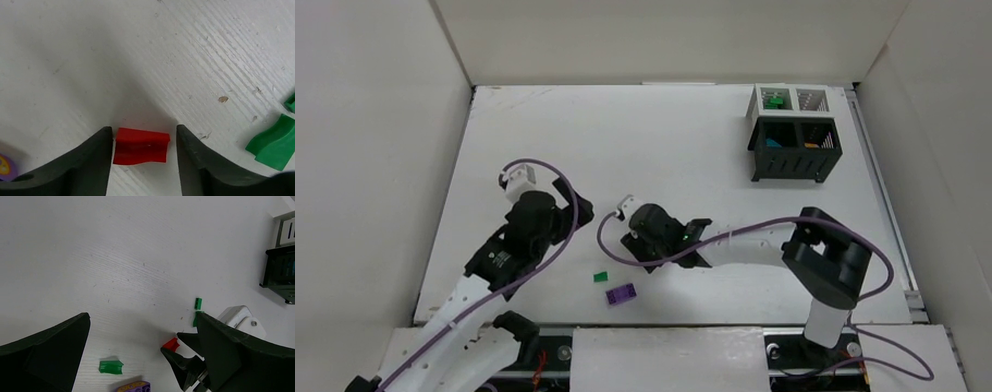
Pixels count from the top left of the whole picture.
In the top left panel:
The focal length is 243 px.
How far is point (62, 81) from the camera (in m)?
0.14
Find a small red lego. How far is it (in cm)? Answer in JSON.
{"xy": [140, 146], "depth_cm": 14.6}
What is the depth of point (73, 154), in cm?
9.7
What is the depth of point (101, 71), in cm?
14.3
